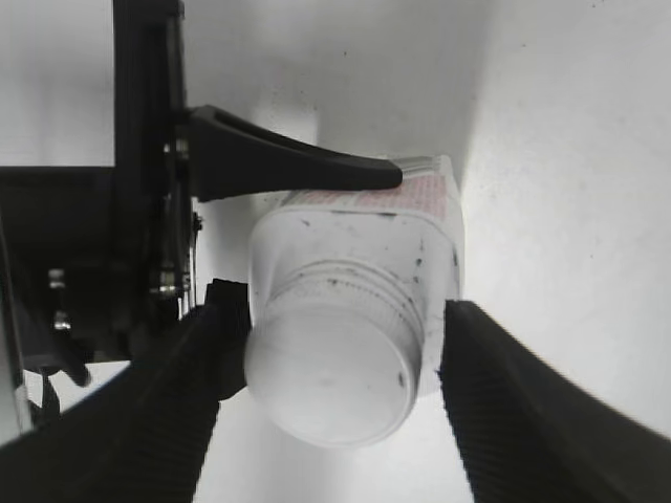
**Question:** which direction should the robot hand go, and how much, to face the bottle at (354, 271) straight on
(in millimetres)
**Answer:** right: 5 / up: 17

